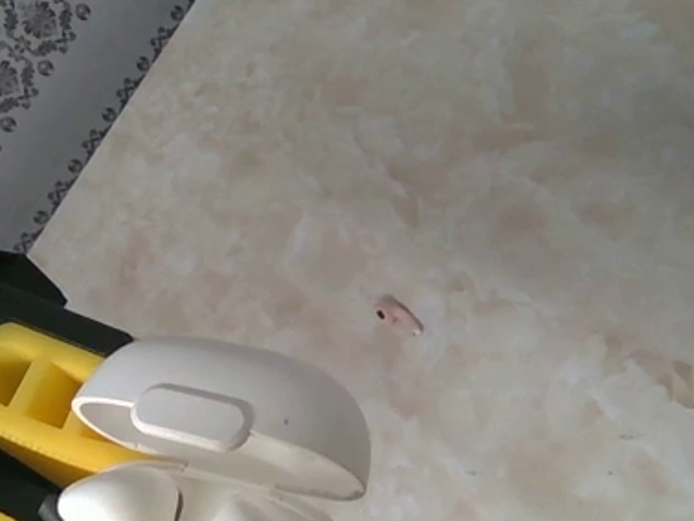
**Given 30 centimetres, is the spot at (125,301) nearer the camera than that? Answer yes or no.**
no

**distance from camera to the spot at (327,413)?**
around 10 centimetres

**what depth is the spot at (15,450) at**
around 13 centimetres

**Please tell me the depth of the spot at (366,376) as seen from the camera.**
around 44 centimetres

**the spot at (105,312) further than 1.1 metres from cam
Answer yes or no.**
no

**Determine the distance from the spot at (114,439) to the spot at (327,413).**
around 4 centimetres

